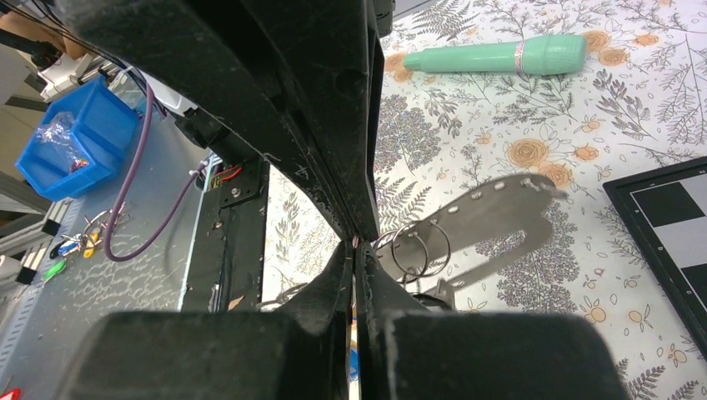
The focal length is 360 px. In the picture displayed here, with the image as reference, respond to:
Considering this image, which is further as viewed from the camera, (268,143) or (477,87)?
(477,87)

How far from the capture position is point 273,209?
1.645ft

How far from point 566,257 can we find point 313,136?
11.73 inches

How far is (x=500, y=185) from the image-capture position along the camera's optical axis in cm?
38.3

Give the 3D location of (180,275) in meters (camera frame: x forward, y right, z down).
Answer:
(0.502, -0.247, 0.100)

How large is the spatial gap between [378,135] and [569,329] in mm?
477

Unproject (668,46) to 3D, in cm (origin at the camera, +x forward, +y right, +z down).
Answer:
(39.2, 34.2, -17.4)

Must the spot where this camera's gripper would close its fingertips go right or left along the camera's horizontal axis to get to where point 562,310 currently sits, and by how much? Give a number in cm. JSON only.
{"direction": "right", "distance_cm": 17.2}

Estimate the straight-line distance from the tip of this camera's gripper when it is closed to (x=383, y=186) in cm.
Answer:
30.1

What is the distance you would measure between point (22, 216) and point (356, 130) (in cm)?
294.4

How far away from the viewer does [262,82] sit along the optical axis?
87mm

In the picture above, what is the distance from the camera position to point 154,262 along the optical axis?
54.0cm

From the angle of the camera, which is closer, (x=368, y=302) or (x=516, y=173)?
(x=368, y=302)

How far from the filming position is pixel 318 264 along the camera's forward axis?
42.2cm

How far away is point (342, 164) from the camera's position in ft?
0.373

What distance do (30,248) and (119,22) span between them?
2.997 feet

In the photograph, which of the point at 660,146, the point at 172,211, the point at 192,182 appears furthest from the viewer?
the point at 192,182

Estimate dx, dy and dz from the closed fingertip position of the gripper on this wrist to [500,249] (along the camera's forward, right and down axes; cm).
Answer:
(19.6, 13.9, 2.6)

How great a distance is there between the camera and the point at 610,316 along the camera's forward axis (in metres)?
0.282

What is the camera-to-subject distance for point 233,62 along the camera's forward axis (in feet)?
0.256

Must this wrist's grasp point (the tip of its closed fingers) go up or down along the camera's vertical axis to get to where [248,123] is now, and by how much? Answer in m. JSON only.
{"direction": "up", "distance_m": 0.040}

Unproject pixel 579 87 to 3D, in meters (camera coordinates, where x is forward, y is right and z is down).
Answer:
(0.409, 0.255, -0.133)

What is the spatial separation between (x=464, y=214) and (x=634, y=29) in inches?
12.15

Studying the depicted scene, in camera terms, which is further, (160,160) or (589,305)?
(160,160)

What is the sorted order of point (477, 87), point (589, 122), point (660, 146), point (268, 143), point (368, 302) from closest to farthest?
point (368, 302) → point (268, 143) → point (660, 146) → point (589, 122) → point (477, 87)

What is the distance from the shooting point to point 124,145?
2.534 ft

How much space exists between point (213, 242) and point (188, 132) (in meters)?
0.156
